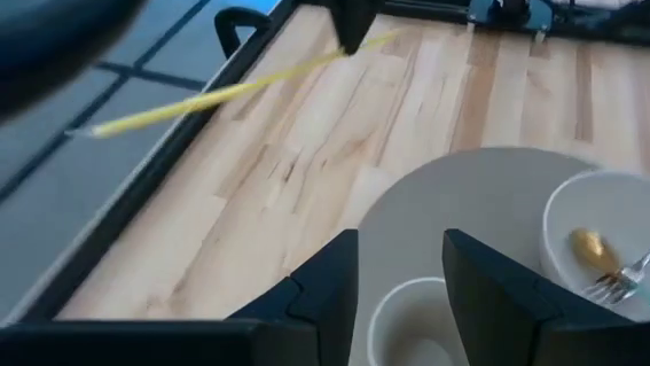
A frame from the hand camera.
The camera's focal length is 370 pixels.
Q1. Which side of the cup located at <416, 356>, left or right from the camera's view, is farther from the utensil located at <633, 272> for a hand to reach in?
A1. left

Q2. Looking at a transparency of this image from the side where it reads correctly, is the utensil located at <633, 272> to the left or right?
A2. right

